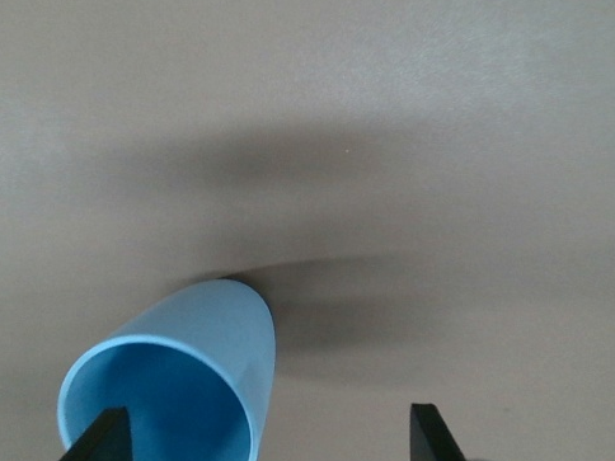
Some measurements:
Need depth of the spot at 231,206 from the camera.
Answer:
0.270 m
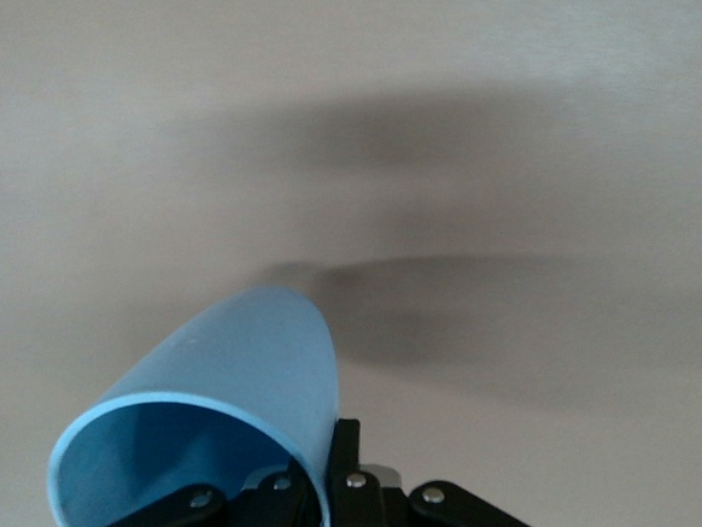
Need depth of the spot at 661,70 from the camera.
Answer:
0.174 m
